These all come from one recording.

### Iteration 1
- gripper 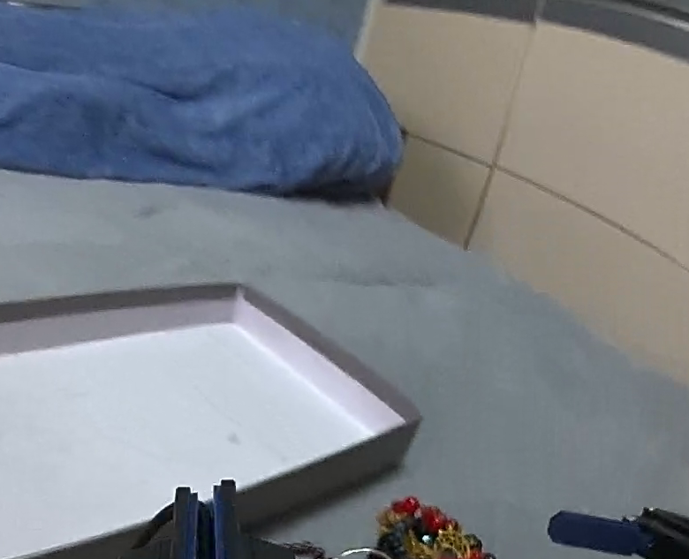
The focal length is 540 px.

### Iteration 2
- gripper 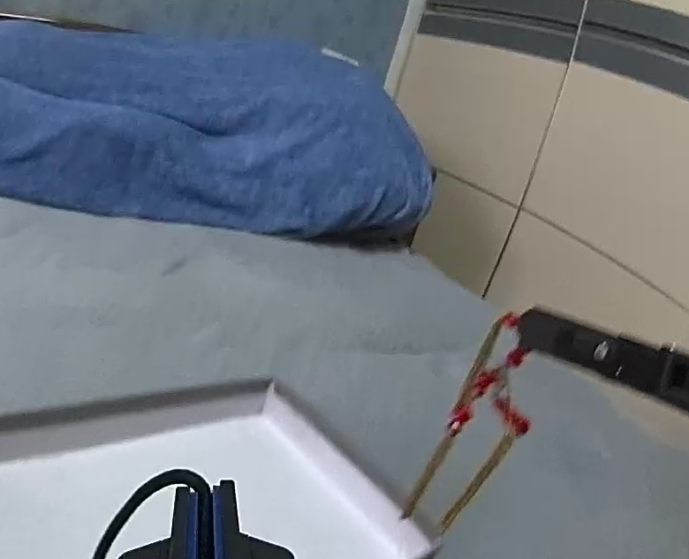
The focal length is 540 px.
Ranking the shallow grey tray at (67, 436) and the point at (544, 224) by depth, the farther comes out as the point at (544, 224).
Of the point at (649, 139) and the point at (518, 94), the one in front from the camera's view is the point at (649, 139).
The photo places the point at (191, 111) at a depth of 1.06 m.
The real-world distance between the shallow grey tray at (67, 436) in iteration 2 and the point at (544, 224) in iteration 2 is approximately 1.54 m.
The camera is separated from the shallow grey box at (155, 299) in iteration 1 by 0.38 m.
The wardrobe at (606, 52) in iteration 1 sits 1.35 m from the camera.
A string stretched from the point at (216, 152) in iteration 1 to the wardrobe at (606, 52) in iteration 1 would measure 1.15 m.
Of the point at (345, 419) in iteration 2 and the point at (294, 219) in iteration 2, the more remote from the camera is the point at (294, 219) in iteration 2.
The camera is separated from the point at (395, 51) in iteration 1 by 2.04 m.
